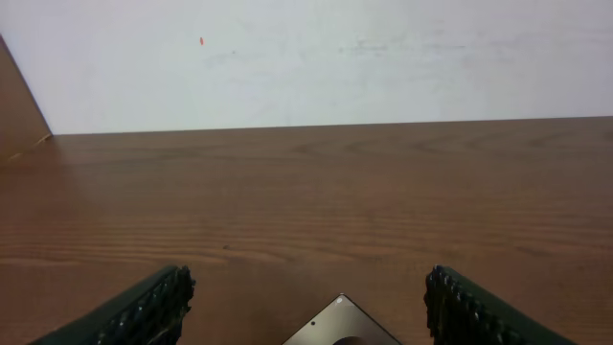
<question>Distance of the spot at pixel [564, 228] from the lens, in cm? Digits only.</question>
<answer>34.1</answer>
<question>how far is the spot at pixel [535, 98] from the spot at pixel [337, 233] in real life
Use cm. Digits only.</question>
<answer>50.9</answer>
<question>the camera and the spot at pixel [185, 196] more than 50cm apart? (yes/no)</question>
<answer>No</answer>
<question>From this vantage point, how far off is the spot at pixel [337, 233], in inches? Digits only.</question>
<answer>13.8</answer>
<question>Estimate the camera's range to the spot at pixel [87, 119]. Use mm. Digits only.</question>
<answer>611</answer>
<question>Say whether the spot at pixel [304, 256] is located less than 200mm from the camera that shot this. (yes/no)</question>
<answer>No</answer>
